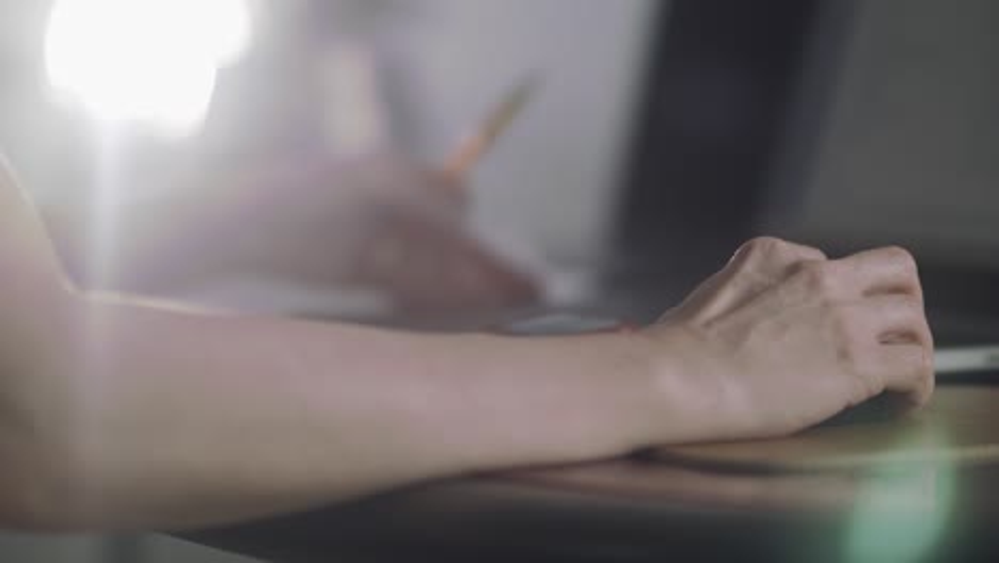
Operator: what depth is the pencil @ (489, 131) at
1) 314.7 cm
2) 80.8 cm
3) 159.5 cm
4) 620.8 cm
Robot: 3
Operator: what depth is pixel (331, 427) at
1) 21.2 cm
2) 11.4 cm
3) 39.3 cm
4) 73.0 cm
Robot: 4
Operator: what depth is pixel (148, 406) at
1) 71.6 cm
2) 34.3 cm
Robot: 1
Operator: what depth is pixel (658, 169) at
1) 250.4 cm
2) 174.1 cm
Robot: 2
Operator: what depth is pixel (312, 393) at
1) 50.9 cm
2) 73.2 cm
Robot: 2
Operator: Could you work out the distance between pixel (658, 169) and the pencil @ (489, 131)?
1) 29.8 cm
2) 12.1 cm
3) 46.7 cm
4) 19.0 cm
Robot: 4
